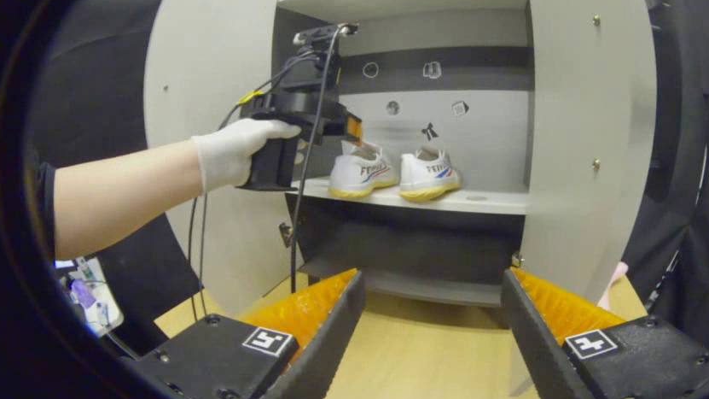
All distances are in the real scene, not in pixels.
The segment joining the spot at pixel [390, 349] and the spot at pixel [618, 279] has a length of sixty-six centimetres.
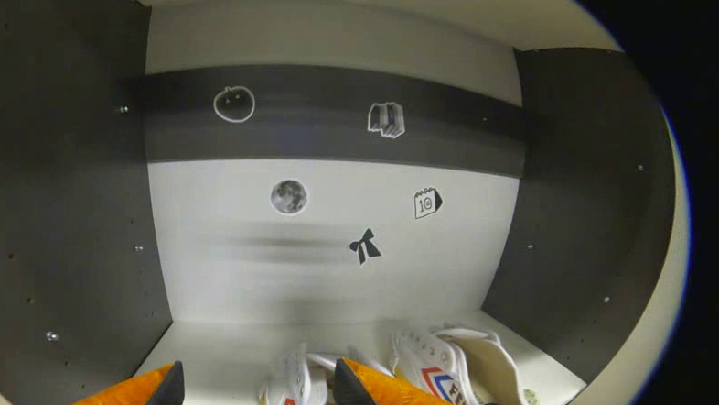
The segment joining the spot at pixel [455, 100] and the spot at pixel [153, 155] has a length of thirty-five centimetres.
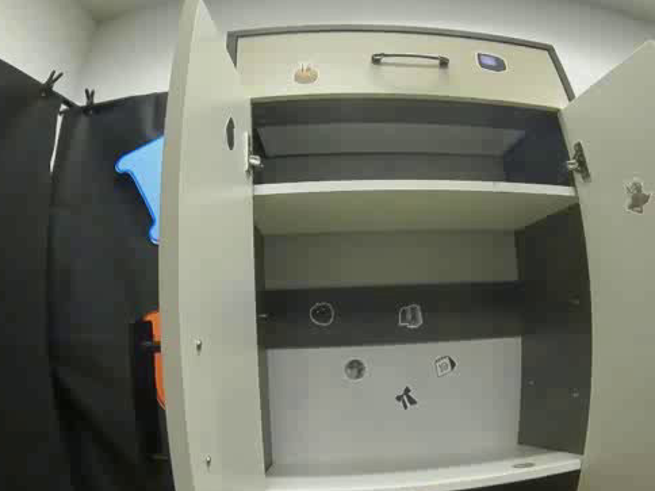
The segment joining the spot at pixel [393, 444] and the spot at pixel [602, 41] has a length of two hundred forty-six centimetres.
